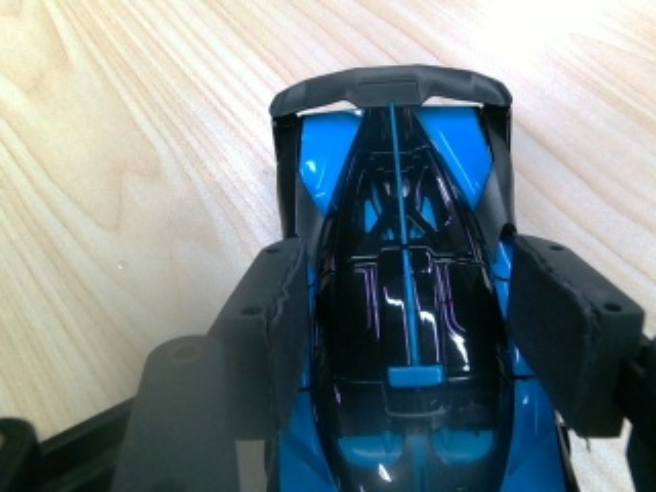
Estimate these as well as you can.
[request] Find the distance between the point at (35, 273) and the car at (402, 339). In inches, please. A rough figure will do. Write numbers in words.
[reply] Five inches
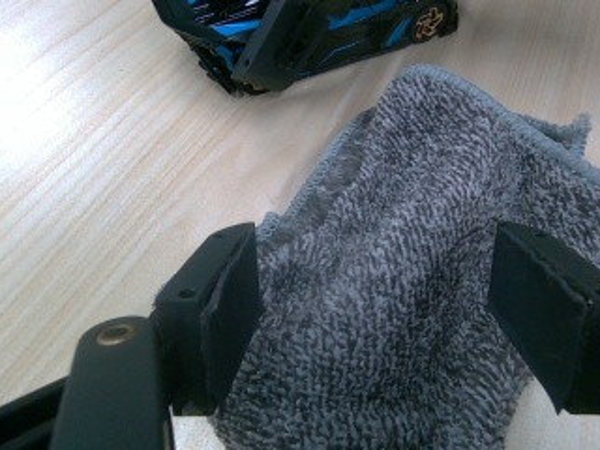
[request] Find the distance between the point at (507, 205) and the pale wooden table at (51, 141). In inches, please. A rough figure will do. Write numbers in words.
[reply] Seven inches
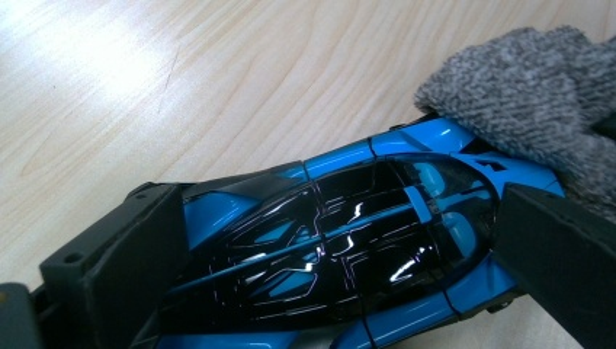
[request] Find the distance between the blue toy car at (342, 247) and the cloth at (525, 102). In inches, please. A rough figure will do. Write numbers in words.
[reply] Three inches
